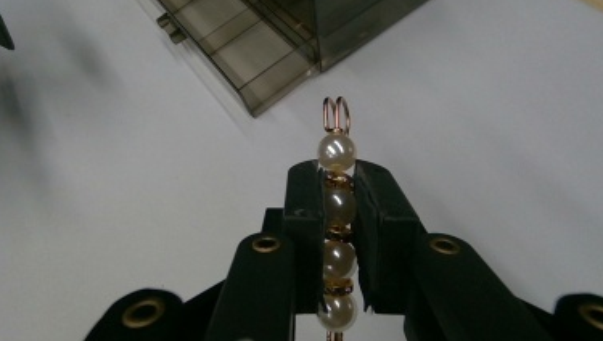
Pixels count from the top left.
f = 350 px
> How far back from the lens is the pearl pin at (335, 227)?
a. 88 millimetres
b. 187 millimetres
a.
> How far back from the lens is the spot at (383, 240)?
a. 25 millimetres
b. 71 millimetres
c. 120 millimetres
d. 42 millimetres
b.
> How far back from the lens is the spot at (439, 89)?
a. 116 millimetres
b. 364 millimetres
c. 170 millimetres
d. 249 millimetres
d.
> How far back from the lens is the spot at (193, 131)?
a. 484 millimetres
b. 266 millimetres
b.
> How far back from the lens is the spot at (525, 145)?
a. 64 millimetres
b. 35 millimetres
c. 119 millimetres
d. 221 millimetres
d.
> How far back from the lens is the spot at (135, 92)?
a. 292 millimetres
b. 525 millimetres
a.
